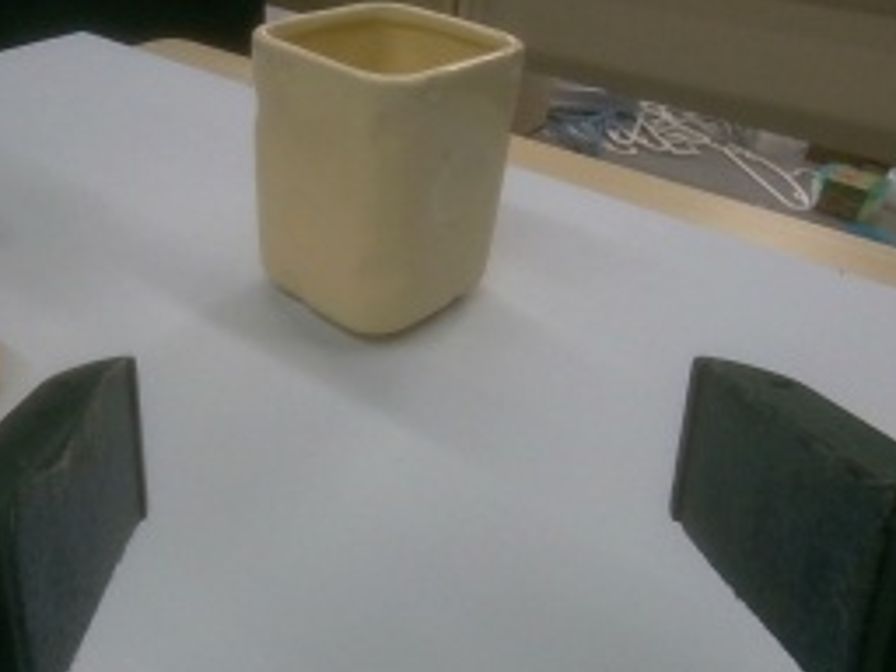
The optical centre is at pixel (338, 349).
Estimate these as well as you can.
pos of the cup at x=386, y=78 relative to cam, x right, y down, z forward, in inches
(0.6, -3.4, 9.7)
